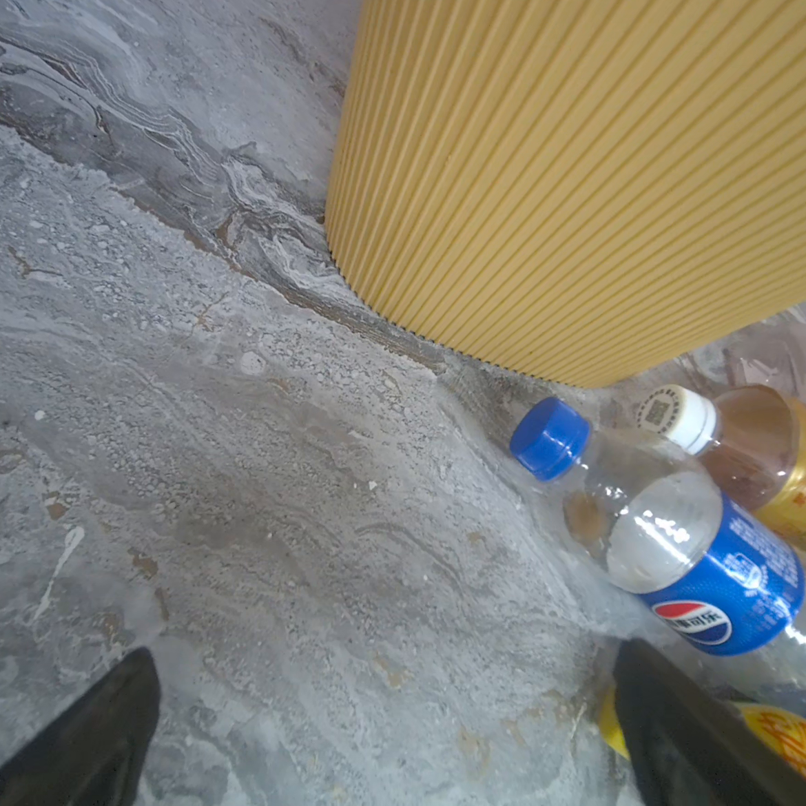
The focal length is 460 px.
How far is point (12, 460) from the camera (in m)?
0.16
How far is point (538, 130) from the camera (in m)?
0.12
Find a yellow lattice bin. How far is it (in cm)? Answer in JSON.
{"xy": [623, 164], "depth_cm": 12.6}
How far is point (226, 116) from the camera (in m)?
0.24
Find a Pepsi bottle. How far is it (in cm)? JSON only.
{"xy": [760, 606], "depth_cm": 17.5}
